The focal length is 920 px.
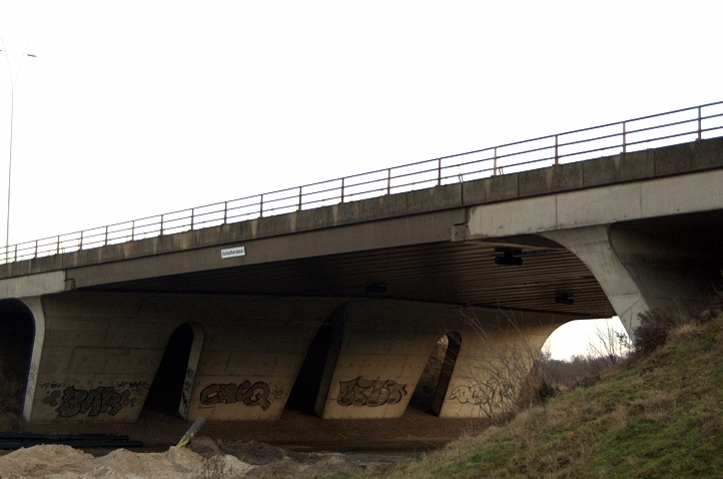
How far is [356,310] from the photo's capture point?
141 ft

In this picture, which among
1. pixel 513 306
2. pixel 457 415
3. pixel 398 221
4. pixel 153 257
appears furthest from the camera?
pixel 457 415

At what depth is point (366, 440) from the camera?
44512 millimetres

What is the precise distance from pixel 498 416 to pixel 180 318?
24709mm

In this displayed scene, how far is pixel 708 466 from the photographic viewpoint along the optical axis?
10478 millimetres

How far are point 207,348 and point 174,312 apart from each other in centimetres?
242

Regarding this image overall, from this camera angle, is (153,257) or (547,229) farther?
(153,257)

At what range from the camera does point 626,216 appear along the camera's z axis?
20.9m

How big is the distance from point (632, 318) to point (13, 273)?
30.2m

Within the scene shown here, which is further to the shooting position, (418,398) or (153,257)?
(418,398)

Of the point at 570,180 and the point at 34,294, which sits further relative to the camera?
the point at 34,294

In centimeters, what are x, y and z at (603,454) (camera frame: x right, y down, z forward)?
(320, 284, 1212)

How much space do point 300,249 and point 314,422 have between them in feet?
60.6

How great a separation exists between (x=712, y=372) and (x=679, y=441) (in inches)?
122

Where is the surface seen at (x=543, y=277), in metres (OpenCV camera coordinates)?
(6.42, 1.33, 32.32)

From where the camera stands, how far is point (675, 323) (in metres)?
19.1

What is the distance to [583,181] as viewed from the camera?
2176 centimetres

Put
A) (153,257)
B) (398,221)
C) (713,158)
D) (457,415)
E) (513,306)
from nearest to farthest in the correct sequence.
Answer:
1. (713,158)
2. (398,221)
3. (153,257)
4. (513,306)
5. (457,415)

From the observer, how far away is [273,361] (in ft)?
146

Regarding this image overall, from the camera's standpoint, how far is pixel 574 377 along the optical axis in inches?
764

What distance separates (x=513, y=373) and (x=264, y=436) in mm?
23527

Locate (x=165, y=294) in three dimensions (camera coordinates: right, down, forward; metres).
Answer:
(-8.46, 2.36, 39.99)

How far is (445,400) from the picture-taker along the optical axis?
172 feet
